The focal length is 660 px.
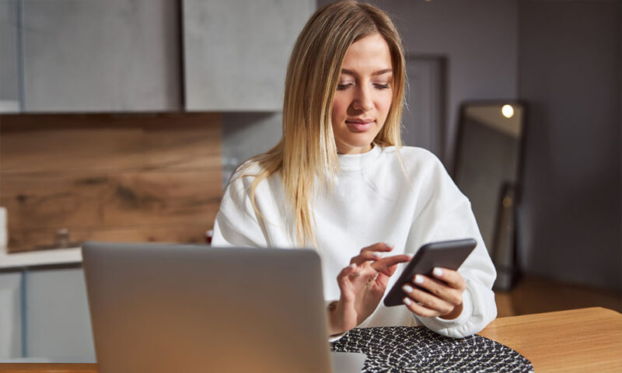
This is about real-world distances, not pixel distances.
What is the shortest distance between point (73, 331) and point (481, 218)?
368cm

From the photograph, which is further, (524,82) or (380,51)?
(524,82)

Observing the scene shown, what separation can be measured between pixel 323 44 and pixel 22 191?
7.37 ft

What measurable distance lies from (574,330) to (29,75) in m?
2.39

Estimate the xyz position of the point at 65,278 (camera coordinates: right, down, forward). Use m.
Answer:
(-1.02, 0.38, 2.71)

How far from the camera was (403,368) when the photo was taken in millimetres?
1008

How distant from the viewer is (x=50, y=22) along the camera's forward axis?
9.09ft

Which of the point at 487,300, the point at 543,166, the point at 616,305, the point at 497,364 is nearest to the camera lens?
the point at 497,364

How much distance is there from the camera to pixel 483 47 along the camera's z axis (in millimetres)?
5641

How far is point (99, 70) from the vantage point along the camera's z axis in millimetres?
2822

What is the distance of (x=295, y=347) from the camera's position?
2.54 ft

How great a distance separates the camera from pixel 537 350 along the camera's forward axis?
1.12m

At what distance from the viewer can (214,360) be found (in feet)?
2.62

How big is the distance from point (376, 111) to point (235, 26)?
1.70m

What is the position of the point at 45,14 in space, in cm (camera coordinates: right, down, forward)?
(-112, -73, 277)

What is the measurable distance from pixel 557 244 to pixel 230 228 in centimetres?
458

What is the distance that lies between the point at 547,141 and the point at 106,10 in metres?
3.88

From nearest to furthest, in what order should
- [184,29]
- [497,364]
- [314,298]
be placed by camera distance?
[314,298], [497,364], [184,29]

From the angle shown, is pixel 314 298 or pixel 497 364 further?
pixel 497 364

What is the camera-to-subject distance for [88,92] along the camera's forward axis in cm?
283

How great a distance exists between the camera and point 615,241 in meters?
4.84

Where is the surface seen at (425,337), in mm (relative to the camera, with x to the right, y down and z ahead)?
(207, 272, 1181)

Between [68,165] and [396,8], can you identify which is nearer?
[68,165]
